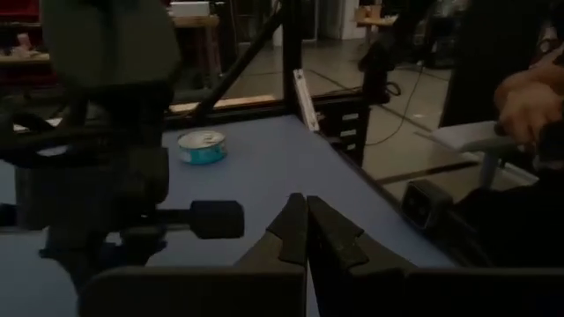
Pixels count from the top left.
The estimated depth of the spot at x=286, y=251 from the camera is 0.064m.
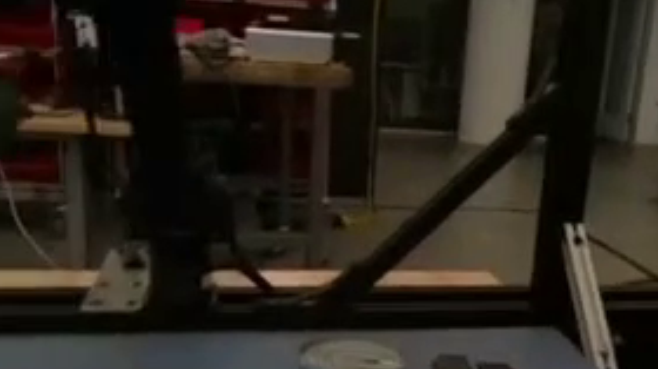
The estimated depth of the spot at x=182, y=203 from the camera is 0.666m.
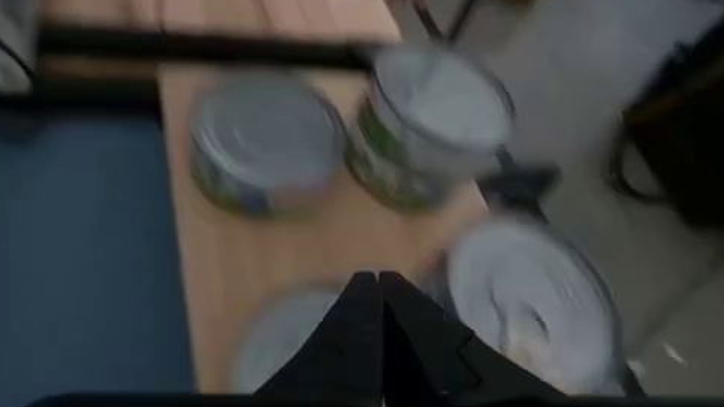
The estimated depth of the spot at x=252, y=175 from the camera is 0.242m.
